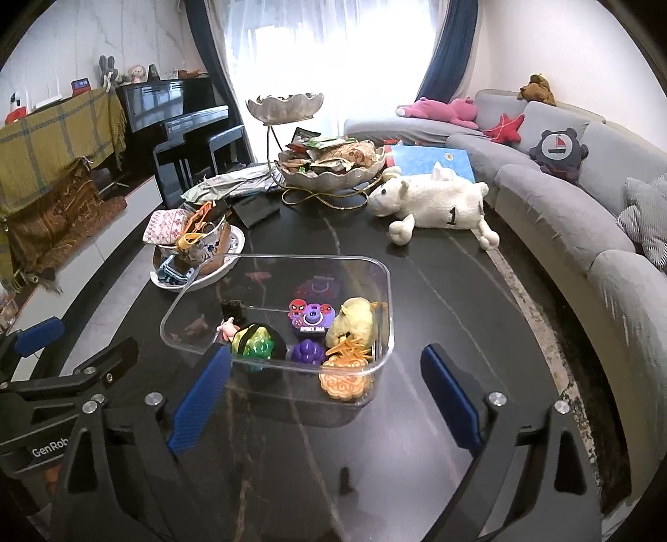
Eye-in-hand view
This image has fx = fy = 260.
Estimate depth: the spot at pixel (214, 421).
23.6 cm

Estimate depth: the spot at pixel (507, 251).
105.8 cm

Estimate depth: the spot at pixel (338, 329).
27.5 cm

